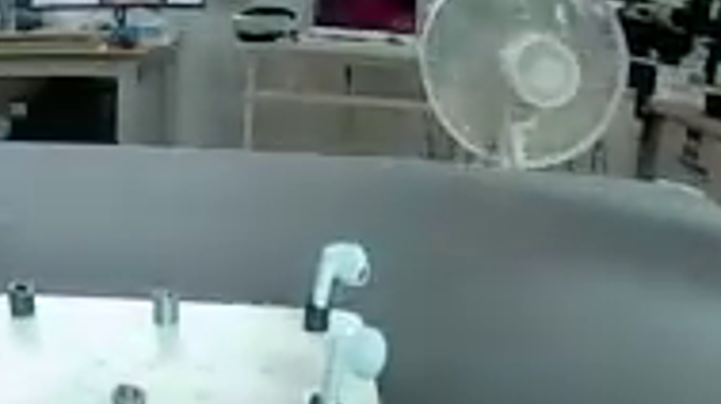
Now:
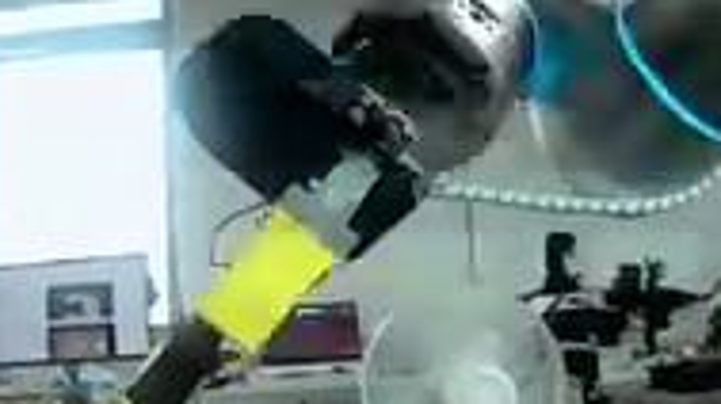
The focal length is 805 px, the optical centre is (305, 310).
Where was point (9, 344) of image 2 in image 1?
out of view
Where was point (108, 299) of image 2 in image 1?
out of view
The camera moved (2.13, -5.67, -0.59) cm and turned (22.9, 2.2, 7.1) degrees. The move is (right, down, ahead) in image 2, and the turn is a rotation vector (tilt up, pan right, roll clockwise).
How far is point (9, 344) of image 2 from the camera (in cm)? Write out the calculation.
Match in image 1: out of view, so can't triangulate
Estimated depth ~ 242.0 cm
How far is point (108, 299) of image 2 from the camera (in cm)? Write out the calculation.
Match in image 1: out of view, so can't triangulate
Estimated depth ~ 244.0 cm
